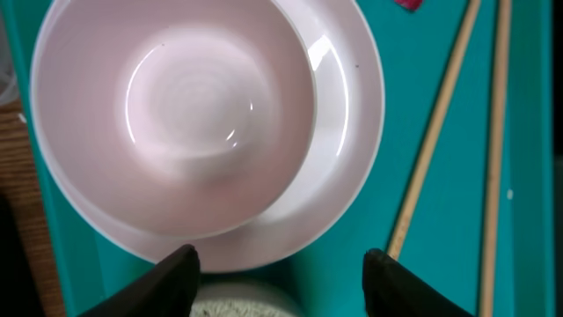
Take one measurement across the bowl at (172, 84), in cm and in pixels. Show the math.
Physical size ≈ 11.9 cm
Edges: (32, 119), (314, 119)
Size in pixels = 314 - 32 = 282 px
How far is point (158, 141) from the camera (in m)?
0.167
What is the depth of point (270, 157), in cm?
16.5
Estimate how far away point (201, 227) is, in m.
0.136
